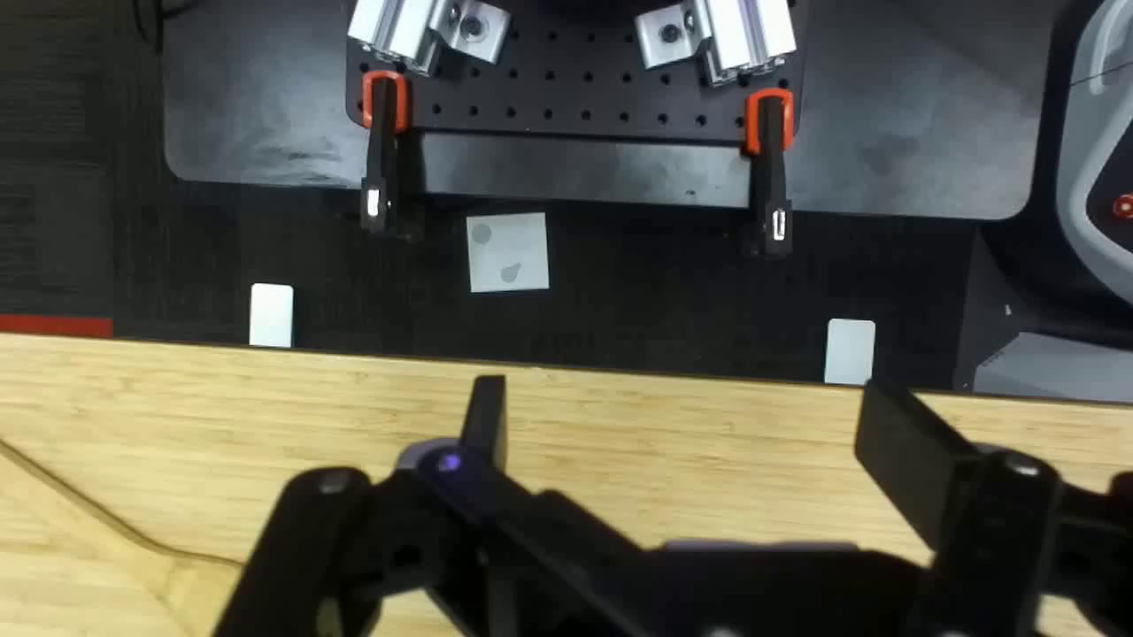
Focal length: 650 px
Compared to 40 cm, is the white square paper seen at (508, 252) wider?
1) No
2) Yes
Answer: 1
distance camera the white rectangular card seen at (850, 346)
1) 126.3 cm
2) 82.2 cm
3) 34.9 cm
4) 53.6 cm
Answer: 1
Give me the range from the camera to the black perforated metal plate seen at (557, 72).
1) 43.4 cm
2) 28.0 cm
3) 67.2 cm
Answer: 1
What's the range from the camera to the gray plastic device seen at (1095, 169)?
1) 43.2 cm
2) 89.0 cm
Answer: 2
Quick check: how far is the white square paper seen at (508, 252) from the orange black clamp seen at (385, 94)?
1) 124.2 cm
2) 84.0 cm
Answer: 2
